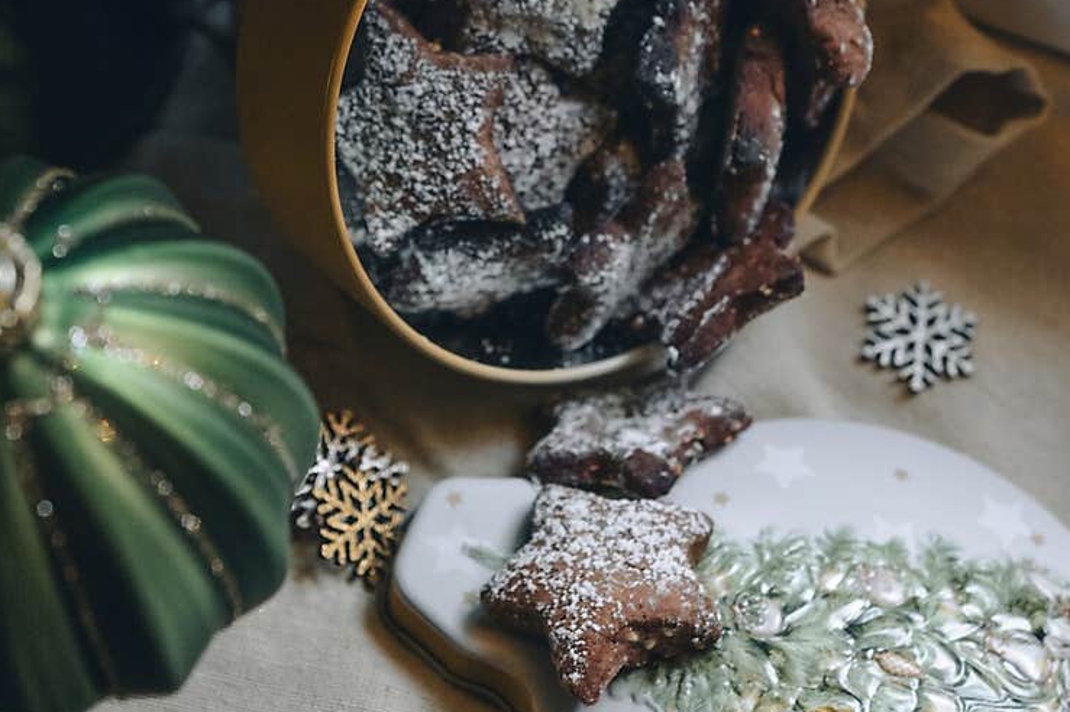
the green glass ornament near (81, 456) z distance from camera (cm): 36
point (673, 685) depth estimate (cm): 49
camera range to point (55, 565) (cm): 37
